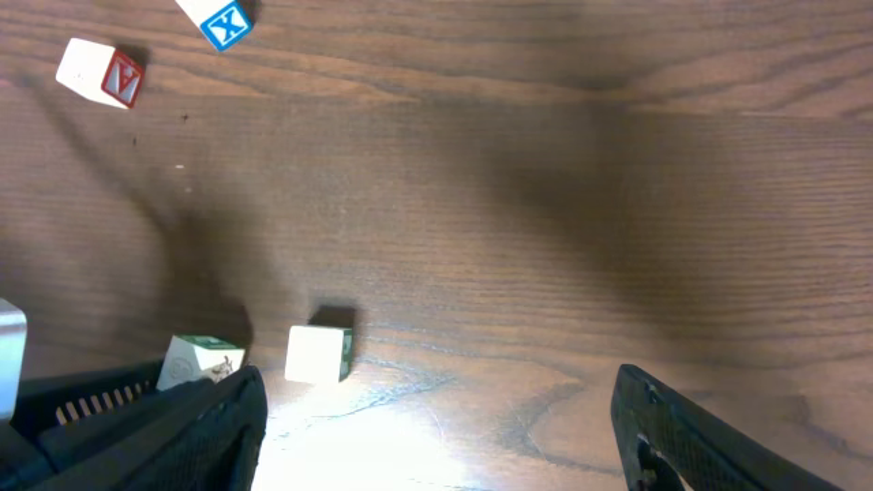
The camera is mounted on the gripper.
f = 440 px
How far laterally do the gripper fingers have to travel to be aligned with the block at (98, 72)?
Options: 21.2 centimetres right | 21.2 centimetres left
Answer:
21.2 centimetres left
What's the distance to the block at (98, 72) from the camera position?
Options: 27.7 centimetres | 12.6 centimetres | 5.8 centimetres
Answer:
27.7 centimetres
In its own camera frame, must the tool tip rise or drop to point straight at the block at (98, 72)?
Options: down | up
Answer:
up
